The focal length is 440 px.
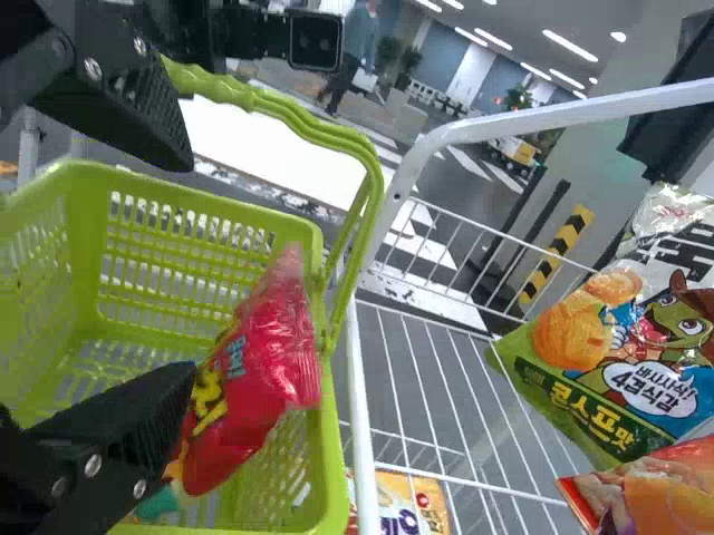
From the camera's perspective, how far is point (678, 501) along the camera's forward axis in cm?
23.5

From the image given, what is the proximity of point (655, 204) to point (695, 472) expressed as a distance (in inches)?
9.28

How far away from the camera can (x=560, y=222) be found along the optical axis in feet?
9.136

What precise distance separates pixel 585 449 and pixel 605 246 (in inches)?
90.58

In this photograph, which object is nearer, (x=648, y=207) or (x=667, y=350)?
(x=667, y=350)

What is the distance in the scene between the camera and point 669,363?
1.015ft

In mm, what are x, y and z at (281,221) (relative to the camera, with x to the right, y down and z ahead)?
(-66, -36, 363)

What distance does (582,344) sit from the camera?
1.146 ft

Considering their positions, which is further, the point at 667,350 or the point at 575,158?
the point at 575,158

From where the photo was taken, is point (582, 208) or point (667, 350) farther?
point (582, 208)

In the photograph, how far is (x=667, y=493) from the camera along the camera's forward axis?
241 mm

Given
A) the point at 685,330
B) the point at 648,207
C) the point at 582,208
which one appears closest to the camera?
the point at 685,330

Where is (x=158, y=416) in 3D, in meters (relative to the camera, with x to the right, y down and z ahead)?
(-0.063, 0.047, 0.136)

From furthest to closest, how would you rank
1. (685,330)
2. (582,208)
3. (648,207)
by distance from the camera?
1. (582,208)
2. (648,207)
3. (685,330)

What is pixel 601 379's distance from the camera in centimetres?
32.8

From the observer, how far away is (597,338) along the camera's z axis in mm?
345

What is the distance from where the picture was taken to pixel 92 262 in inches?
14.25

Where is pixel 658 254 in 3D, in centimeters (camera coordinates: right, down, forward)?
(23.5, -0.8, 34.5)

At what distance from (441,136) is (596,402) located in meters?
0.231

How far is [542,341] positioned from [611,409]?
0.076 m

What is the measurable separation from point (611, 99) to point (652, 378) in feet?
0.674

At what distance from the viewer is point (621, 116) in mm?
326

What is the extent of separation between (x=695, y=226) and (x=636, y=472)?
19.8cm
